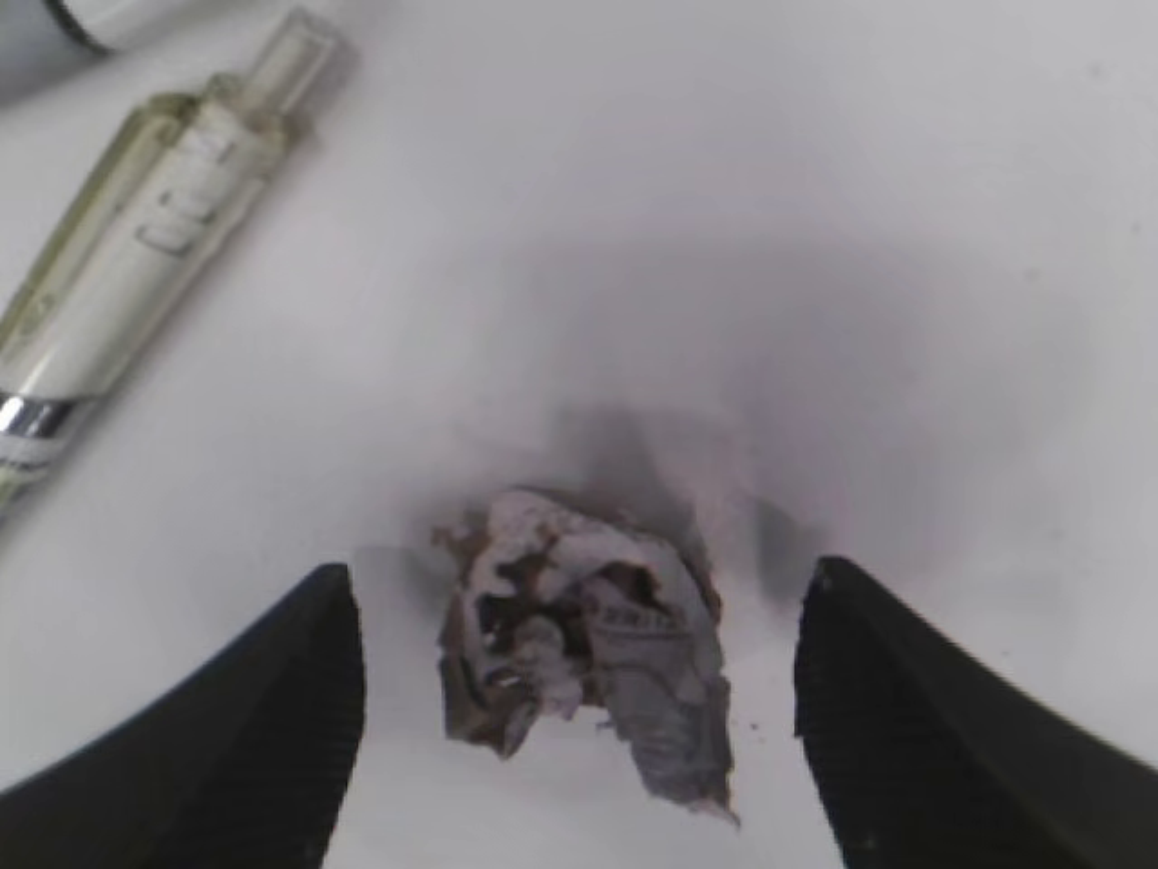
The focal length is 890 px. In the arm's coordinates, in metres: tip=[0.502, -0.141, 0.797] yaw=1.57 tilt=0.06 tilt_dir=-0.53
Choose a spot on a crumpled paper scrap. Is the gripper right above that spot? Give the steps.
Crumpled paper scrap: at (579, 659)
Going straight down, the gripper lands at: (574, 587)
Gap right in the image ≈ 0.001 m
Gap up in the image ≈ -0.001 m
Image right, in the arm's axes = (cos(yaw), sin(yaw)) = (cos(1.57), sin(1.57)) = (0.001, 1.000)
Image up, in the arm's axes = (-sin(yaw), cos(yaw)) = (-1.000, 0.001)
Move = gap right × image right + gap up × image up = 0.001 × (0.001, 1.000) + (-0.001) × (-1.000, 0.001) = (0.001, 0.001) m
Goal = tip + move = (0.502, -0.141) + (0.001, 0.001) = (0.503, -0.140) m
Length of the move = √(0.001² + 0.001²) = 0.001 m
Lined up (within 0.02 m)? 0.001 < 0.02, so yes
